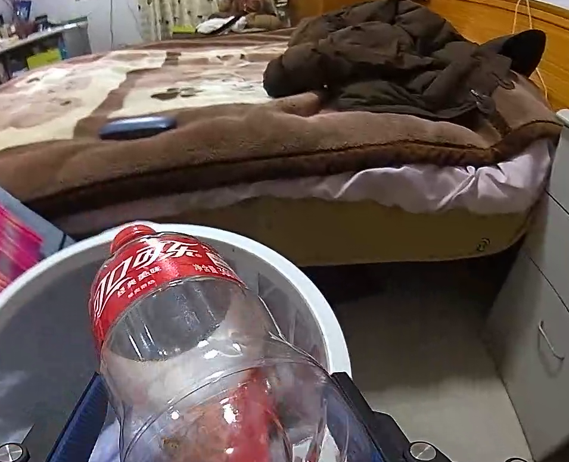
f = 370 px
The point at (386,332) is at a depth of 31.4 in.
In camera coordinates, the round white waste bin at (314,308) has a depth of 7.9 in.
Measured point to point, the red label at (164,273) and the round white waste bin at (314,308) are 4.4 in apart.
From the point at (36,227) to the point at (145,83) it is 25.4 in.
